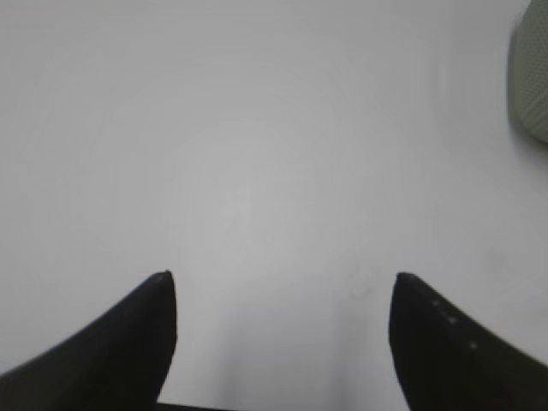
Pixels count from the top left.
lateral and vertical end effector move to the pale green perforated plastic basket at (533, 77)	Right by 19.7 cm, then up by 4.2 cm.
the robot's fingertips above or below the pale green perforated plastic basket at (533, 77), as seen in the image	Below.
